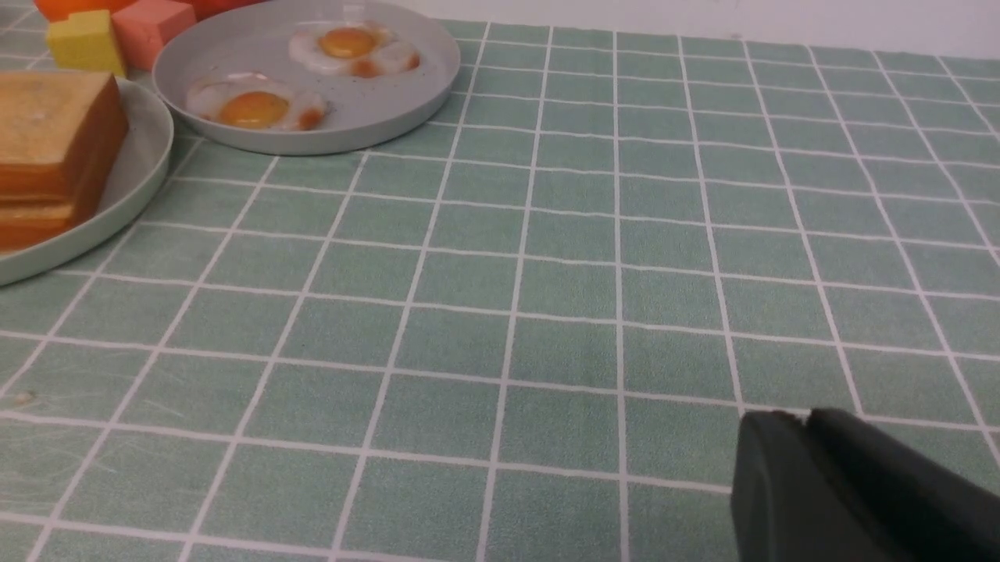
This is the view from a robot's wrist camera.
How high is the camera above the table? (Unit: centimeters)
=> Around 22.7 cm
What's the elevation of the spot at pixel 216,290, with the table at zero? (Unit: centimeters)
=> Around 0.0 cm
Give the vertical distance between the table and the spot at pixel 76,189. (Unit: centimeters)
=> Around 2.6 cm
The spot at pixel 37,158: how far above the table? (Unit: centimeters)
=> Around 4.5 cm
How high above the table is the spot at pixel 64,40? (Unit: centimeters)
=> Around 3.2 cm
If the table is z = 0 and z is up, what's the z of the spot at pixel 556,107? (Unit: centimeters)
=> Around 0.0 cm
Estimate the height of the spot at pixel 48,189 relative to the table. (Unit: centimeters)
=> Around 3.4 cm
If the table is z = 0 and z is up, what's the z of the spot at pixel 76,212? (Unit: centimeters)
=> Around 1.9 cm
